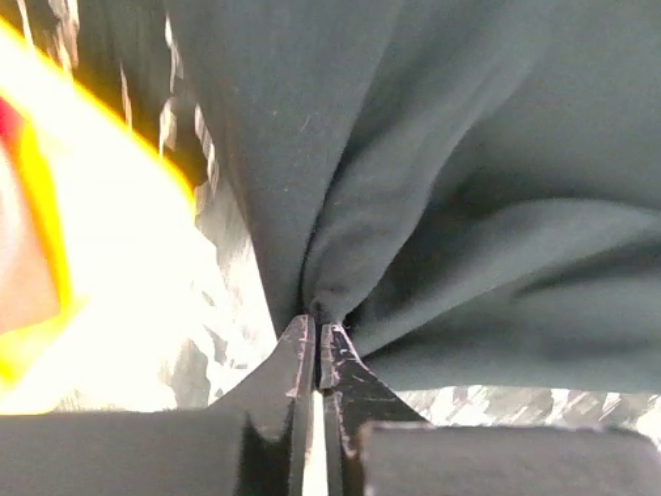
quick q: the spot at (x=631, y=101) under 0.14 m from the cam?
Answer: No.
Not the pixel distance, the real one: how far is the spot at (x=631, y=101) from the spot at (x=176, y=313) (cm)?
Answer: Best guess: 23.0 cm.
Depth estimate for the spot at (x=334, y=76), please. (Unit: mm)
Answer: Estimated at 199 mm.
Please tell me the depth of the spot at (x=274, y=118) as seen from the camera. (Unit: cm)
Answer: The camera is 20.1 cm from the spot at (x=274, y=118).
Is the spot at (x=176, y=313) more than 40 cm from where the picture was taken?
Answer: No.
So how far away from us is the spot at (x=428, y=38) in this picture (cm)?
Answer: Estimated at 20.3 cm.
